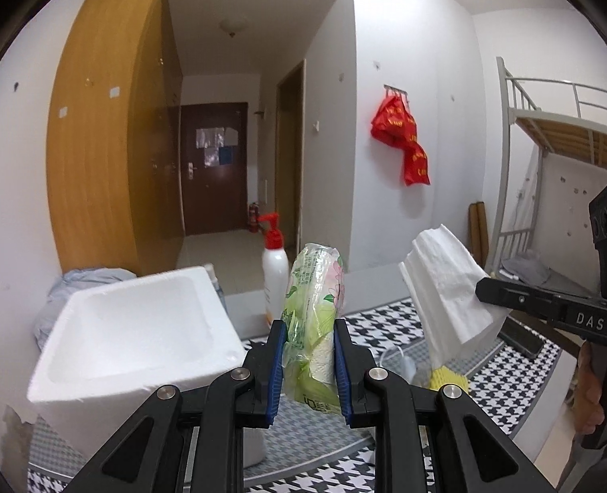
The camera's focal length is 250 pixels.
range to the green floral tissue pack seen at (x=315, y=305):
0.1 meters.
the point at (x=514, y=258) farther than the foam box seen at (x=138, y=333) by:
1.1 meters.
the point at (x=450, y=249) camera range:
0.2 meters.
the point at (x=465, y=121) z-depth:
1.6 meters.
